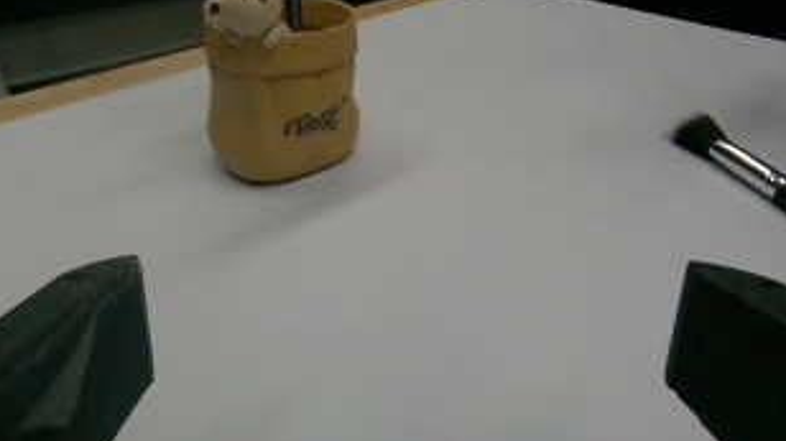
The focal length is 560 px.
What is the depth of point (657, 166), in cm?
31.5
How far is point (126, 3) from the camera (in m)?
1.579
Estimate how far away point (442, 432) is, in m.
0.182
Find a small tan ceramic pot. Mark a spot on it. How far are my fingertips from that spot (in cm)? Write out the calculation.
Where the fingertips would meet: at (400, 289), depth: about 11.4 cm
Small tan ceramic pot: at (281, 123), depth: about 27.6 cm
Forward = object depth - fingertip depth = 27.6 - 11.4 = 16.2 cm
Right of the fingertips: about -4.5 cm
Down from the fingertips: about -7.2 cm
Distance = sqrt(forward^2 + right^2 + down^2) = sqrt(16.2^2 + (-4.5)^2 + (-7.2)^2) = 18.3 cm
